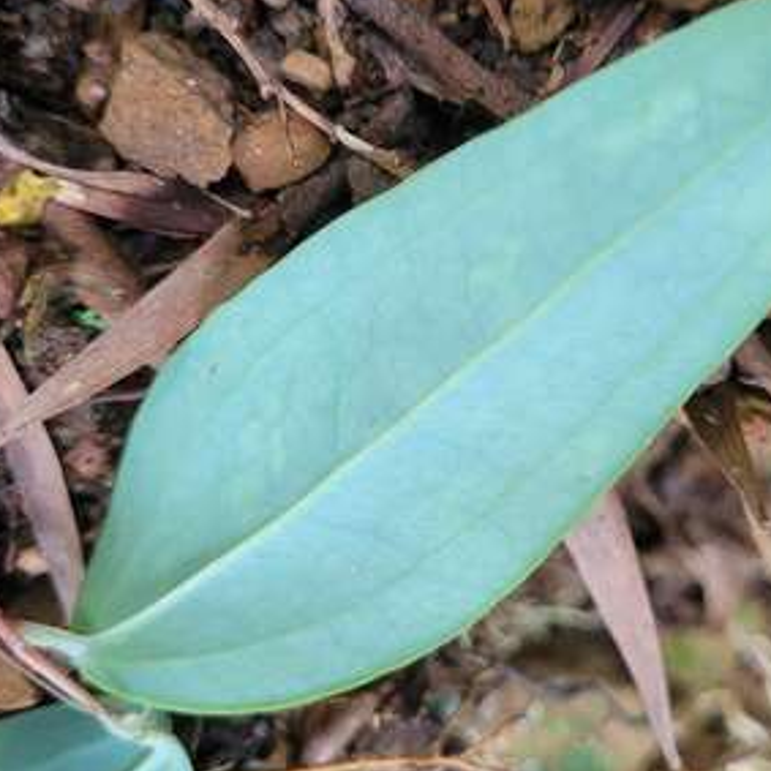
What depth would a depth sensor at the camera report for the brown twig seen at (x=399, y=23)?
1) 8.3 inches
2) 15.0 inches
1)
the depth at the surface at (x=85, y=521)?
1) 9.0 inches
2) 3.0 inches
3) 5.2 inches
1)
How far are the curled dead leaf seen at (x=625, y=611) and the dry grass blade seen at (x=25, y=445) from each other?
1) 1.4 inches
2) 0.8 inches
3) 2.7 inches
3)
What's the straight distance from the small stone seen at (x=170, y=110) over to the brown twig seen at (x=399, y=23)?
1.0 inches
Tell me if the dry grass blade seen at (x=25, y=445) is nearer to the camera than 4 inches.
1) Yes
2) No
2)
